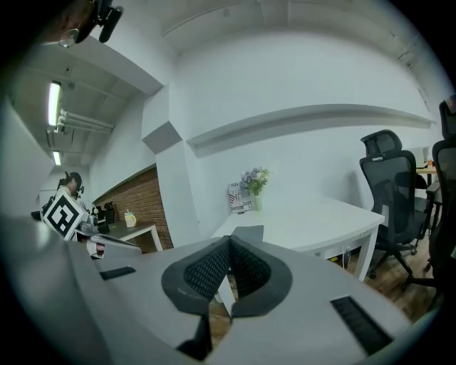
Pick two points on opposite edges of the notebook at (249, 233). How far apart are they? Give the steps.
Physical size ~ 15.0 cm
Edges: (231, 233), (263, 233)
Apparent size = 263 - 231 = 32 px
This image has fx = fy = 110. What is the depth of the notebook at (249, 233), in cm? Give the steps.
Distance = focal length * physical size / apparent size = 110 * 15.0 / 32 = 51.6 cm
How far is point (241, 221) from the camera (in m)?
0.674
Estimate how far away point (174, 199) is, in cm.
92.9
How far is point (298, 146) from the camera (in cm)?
79.3
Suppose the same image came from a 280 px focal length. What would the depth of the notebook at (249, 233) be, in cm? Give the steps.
Distance = focal length * physical size / apparent size = 280 * 15.0 / 32 = 131.2 cm
